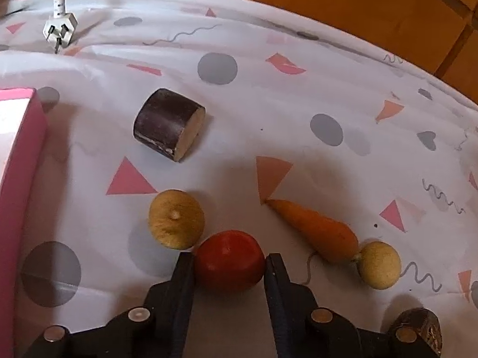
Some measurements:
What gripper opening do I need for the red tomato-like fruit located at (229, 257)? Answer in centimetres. Best guess: 2.9 centimetres.
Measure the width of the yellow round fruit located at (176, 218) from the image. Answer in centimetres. I'd say 2.6 centimetres.
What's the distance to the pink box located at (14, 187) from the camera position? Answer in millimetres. It's 101 millimetres away.
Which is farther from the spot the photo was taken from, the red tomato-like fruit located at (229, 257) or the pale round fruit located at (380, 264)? That's the pale round fruit.
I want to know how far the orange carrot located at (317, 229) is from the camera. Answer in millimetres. 146 millimetres or so.
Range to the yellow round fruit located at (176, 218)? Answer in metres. Estimated at 0.117 metres.
